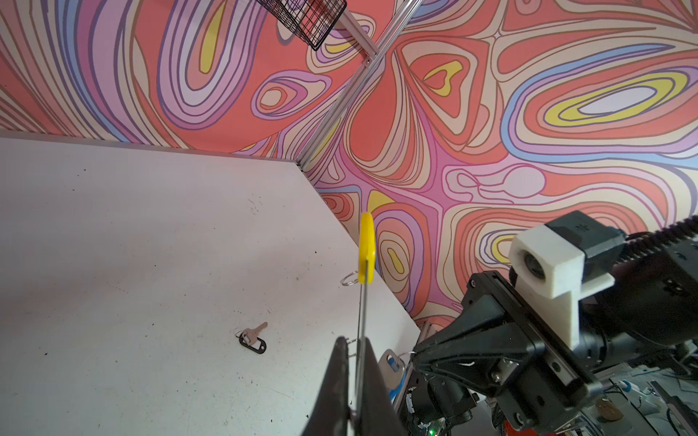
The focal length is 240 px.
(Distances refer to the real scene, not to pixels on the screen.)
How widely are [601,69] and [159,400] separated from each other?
1009mm

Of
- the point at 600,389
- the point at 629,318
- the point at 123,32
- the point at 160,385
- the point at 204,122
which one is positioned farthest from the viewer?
the point at 204,122

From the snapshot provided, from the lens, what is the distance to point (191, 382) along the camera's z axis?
1.076 ft

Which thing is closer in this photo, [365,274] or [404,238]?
[365,274]

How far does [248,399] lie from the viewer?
358 millimetres

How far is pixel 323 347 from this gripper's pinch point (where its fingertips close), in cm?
45.6

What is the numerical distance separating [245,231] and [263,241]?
0.147 feet

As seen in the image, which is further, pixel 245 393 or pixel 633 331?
pixel 245 393

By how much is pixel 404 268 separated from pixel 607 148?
1.973ft

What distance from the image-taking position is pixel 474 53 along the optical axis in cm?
68.9

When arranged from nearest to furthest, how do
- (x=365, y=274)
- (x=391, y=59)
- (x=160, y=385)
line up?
(x=365, y=274) → (x=160, y=385) → (x=391, y=59)

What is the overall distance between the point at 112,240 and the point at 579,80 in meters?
1.00

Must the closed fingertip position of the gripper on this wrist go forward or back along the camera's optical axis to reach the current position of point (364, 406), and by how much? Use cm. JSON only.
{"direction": "back", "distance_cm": 3.1}

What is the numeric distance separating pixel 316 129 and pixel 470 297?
0.82 meters

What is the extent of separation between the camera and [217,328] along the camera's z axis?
39.3 cm

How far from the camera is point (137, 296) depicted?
0.35 meters

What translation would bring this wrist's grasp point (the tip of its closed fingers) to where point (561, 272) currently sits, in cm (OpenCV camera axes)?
(12.1, -2.0, 4.5)

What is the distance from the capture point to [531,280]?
161mm

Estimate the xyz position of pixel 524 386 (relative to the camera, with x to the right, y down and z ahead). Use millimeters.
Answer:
(133, 123, 186)

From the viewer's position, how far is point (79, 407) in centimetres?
25.7

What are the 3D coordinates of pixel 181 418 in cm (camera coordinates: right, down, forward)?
(-21.1, 23.6, 30.2)

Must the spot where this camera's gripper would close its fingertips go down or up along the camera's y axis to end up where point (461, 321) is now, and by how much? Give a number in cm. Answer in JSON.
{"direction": "down", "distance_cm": 2.9}

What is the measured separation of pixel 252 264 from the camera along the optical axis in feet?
1.68

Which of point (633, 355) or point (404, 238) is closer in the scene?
point (633, 355)

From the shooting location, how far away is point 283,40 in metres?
0.60

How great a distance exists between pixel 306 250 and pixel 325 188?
371mm

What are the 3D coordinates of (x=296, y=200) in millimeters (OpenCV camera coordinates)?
(-172, -40, 775)
